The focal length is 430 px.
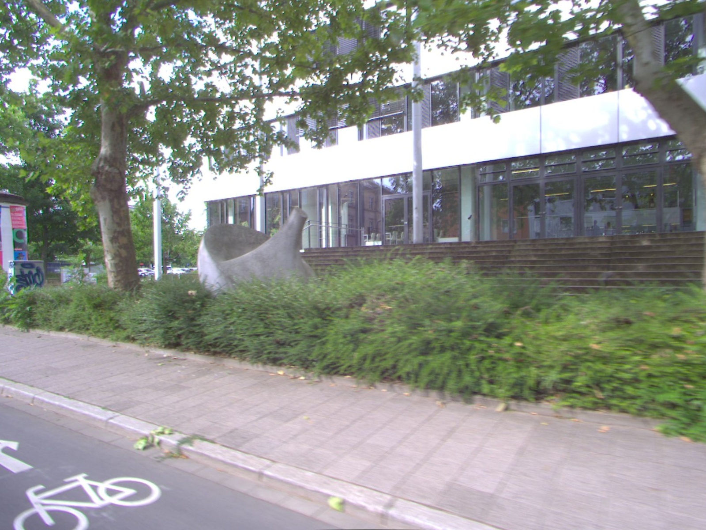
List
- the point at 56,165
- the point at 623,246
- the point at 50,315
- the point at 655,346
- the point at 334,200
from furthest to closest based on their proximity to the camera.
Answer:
the point at 334,200 > the point at 623,246 > the point at 50,315 > the point at 56,165 > the point at 655,346

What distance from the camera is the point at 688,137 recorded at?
4.11 m

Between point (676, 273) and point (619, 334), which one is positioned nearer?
point (619, 334)

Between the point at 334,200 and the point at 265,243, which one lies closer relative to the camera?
the point at 265,243

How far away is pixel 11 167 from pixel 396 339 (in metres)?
45.9

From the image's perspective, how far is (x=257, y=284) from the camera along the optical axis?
615cm

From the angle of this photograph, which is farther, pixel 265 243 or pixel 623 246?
pixel 623 246

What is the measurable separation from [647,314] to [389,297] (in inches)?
109

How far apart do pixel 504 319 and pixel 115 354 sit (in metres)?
6.28

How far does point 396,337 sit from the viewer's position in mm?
4775

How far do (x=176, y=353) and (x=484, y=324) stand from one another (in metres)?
5.03

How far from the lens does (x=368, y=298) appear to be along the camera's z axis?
5.54 metres

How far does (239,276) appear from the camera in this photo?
7365 millimetres

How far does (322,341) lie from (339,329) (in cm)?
31

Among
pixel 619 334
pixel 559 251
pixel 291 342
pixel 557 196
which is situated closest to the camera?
pixel 619 334

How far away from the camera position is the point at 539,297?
540cm

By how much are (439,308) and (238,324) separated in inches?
120

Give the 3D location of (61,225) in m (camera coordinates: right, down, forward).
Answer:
(-25.78, -3.38, 39.41)

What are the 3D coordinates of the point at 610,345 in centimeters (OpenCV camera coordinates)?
(240, 72, 395)

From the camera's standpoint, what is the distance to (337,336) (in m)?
5.27

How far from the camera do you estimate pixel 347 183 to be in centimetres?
2121

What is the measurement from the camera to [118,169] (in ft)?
29.6

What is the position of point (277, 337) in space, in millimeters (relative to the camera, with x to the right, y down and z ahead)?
(-970, 898, 5620)
